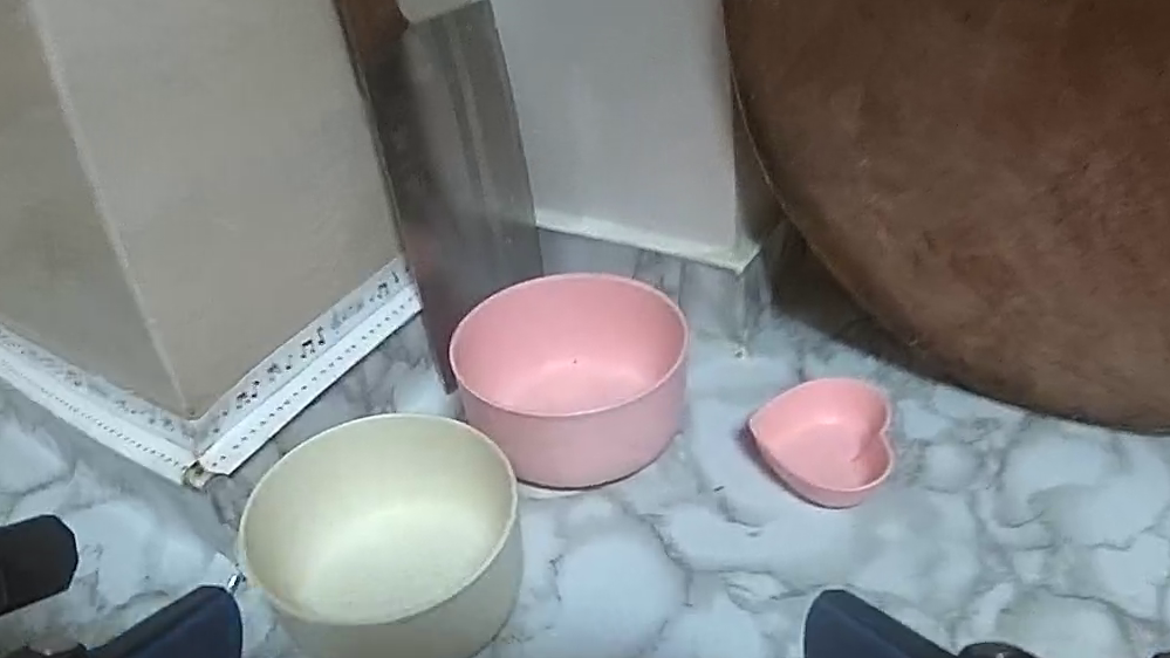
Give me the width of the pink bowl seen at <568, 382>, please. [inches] 4.4 in or so.
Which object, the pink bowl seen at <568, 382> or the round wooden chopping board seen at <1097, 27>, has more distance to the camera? the pink bowl
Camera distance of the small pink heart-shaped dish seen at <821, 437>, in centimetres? The camera is 40.7 cm from the small pink heart-shaped dish seen at <821, 437>.
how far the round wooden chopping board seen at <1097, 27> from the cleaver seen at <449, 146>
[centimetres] approx 31.1 cm
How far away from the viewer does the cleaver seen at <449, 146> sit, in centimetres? It's about 42.8 cm away.
